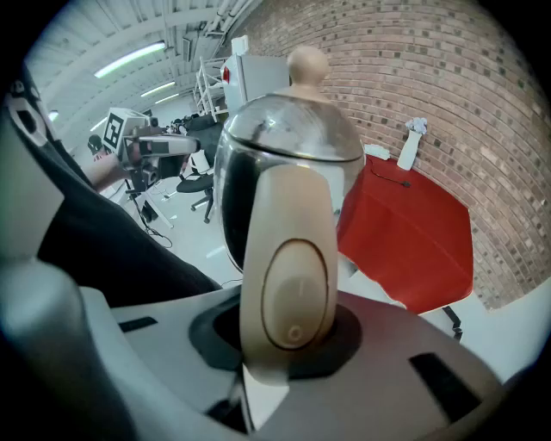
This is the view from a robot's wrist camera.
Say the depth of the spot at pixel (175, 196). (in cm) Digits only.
190.2

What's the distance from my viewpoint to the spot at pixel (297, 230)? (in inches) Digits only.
2.5

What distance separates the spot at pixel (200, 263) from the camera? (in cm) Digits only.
112.6

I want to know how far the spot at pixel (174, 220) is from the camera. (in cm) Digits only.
154.2

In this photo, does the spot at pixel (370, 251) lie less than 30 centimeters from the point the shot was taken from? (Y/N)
N

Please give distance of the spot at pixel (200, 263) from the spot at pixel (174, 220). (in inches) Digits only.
35.4

